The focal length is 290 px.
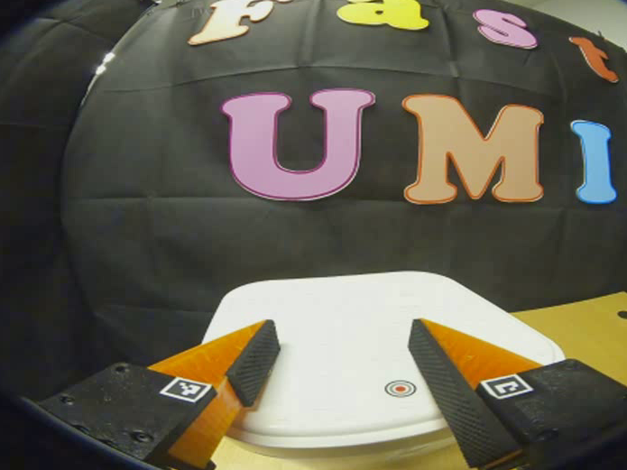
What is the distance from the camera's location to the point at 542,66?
1.307 ft

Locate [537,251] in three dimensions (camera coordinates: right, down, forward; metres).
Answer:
(0.543, 0.054, 0.537)

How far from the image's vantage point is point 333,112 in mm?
534

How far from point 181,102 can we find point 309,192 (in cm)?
40.7

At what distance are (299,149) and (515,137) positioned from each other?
47.8 cm

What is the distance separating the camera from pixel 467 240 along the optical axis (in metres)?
0.57

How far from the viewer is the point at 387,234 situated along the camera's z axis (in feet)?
1.93

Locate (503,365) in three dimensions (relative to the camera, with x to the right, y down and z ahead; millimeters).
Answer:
(74, 62, 84)

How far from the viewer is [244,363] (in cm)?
10.9

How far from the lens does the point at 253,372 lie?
0.12 metres

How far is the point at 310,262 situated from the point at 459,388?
540 millimetres

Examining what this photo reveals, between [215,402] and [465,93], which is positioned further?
[465,93]

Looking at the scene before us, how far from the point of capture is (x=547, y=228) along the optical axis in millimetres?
513

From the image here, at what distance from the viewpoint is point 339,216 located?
58.6 cm

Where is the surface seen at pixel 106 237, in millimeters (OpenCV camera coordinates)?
(-550, 16, 604)

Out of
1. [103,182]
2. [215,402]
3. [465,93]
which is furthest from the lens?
[103,182]

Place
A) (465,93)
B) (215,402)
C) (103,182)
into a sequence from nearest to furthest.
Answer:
(215,402)
(465,93)
(103,182)

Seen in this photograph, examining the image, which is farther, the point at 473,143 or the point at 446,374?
the point at 473,143

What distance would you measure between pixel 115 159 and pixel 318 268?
1.971ft

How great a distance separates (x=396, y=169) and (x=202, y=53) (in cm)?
58.7

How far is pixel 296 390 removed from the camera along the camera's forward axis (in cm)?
12.2

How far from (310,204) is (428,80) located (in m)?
0.40

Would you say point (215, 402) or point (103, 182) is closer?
point (215, 402)
